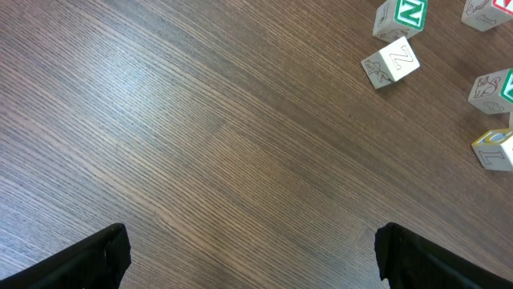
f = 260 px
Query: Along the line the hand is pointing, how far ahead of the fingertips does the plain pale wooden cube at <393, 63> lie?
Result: about 16.2 cm
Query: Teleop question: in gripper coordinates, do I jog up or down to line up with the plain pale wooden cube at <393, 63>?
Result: up
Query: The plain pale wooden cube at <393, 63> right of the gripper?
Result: yes
